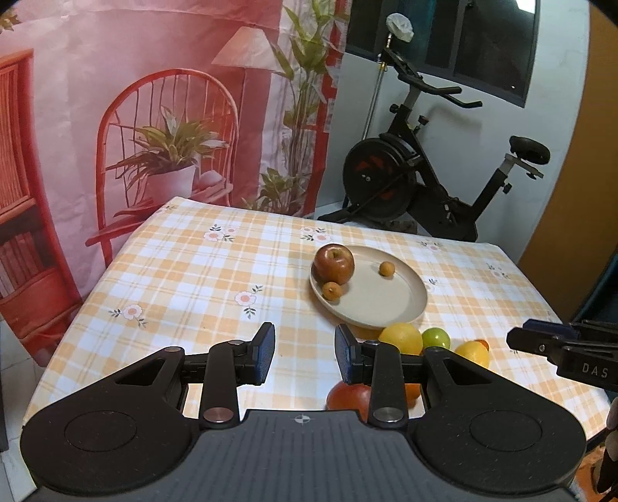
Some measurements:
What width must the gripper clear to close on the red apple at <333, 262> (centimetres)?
6.3 cm
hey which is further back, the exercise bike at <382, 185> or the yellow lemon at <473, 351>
The exercise bike
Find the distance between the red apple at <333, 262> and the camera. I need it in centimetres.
42.7 cm
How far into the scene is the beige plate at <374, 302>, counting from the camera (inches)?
17.3 in
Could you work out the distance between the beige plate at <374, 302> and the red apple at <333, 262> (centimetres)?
9.3 cm
